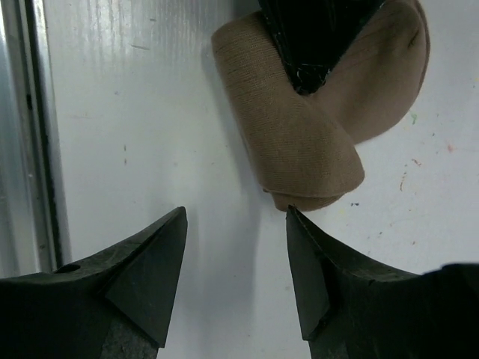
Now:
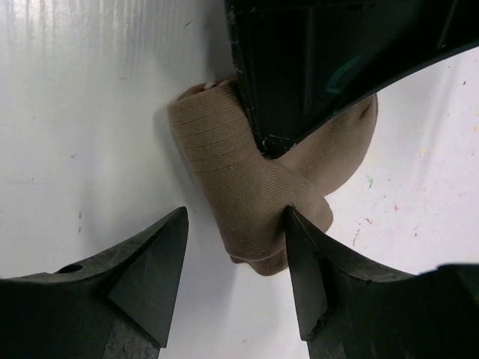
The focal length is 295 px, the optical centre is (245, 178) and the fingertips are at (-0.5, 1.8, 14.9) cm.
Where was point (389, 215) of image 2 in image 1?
[442, 156]
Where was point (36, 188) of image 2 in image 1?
[88, 123]
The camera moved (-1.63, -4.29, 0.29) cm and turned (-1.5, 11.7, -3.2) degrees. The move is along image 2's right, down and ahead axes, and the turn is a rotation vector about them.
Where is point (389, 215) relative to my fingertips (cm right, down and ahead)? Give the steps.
Match in image 1: (442, 156)
Lens distortion: small
With the camera's turn undone = (442, 156) rotated by (1.5, -11.7, 3.2) degrees = (366, 159)
Shift in y = 159 - 215 = -56 px
Pixels from centre = 159 - 178 = -19 px
Depth = (focal length * move down - pixels from centre * move ahead) / shift = (295 * (-4.29) - (-19) * 0.29) / (-56) = (-1265.55 - (-5.51)) / (-56) = -1260.04 / (-56) = 22.5 cm
Right of the camera = (x - centre x) * depth / focal length = (389 - 245) * 22.5 / 295 = 11.0 cm
Down from the camera = (y - centre y) * depth / focal length = (215 - 178) * 22.5 / 295 = 2.8 cm
From the fingertips = (right, down, depth) - fingertips = (11.0, 2.8, 22.5) - (-0.5, 1.8, 14.9) = (11.5, 1.0, 7.6) cm
Between the fingers? no
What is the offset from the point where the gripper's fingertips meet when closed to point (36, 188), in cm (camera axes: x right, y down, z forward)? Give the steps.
Match in image 1: (88, 123)
Lens distortion: small
With the camera's turn undone = (88, 123) rotated by (1.5, -11.7, 3.2) degrees = (3, 94)
Shift in y = 94 - 188 = -94 px
Pixels from centre = 94 - 178 = -84 px
Depth = (focal length * move down - pixels from centre * move ahead) / shift = (295 * (-4.29) - (-84) * 0.29) / (-94) = (-1265.55 - (-24.36)) / (-94) = -1241.19 / (-94) = 13.2 cm
Right of the camera: about -9.5 cm
Down from the camera: about 0.5 cm
From the fingertips = (right, down, depth) - fingertips = (-9.5, 0.5, 13.2) - (-0.5, 1.8, 14.9) = (-9.0, -1.3, -1.7) cm
Between the fingers? no
